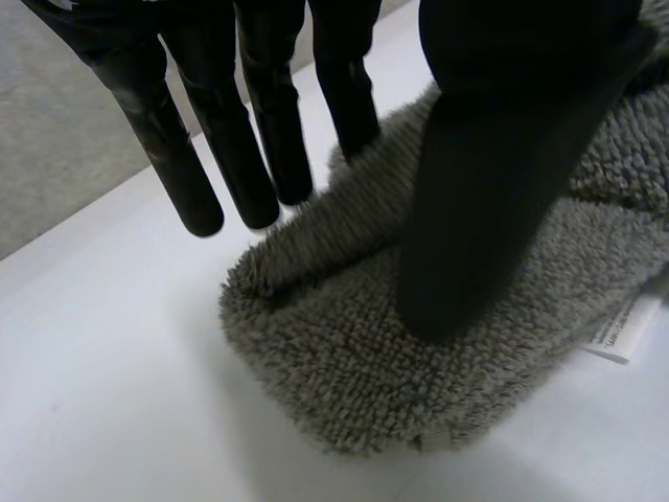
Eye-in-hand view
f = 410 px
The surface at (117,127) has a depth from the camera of 20.5 inches.
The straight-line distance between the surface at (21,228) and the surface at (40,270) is 4.1 inches.
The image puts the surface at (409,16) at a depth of 26.8 inches.
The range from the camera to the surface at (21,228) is 19.2 inches.
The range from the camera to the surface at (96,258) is 16.4 inches.
